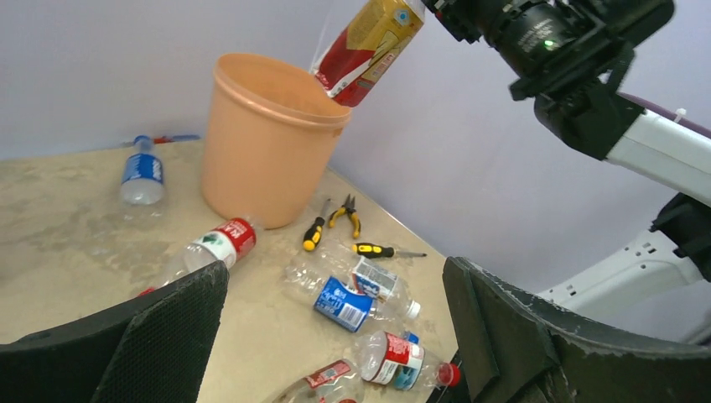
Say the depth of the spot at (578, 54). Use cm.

29.6 centimetres

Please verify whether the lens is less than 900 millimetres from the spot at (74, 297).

yes

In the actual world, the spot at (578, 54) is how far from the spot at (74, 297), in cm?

59.7 centimetres

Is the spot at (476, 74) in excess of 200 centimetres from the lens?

no

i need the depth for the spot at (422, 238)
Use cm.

92.9 centimetres

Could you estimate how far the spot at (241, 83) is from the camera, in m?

0.661 metres

